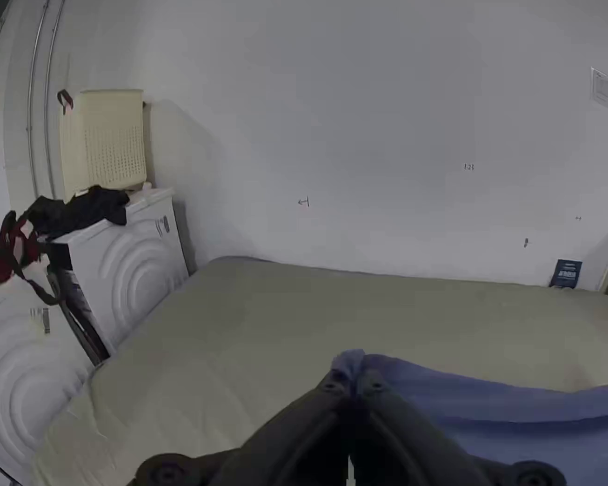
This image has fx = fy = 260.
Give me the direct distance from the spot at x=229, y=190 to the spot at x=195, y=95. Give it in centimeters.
About 47.7cm.

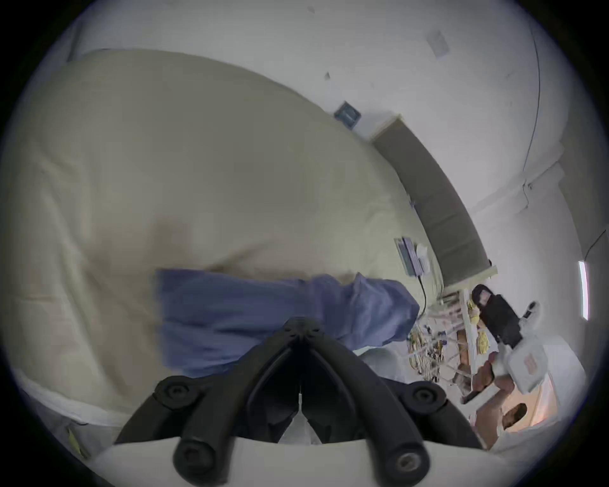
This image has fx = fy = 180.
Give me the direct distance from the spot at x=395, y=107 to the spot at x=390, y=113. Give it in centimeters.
About 6.5cm.

